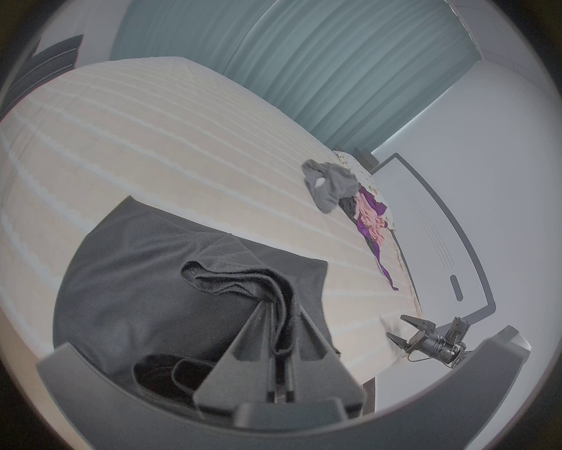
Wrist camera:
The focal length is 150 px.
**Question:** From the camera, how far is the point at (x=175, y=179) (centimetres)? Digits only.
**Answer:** 21

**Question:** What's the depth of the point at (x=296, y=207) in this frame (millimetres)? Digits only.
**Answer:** 371

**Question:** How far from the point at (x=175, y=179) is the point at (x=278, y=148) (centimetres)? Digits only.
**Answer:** 40

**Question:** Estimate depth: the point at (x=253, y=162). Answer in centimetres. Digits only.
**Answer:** 36

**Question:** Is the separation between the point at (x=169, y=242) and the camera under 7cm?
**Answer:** no

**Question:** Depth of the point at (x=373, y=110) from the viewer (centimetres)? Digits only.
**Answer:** 113

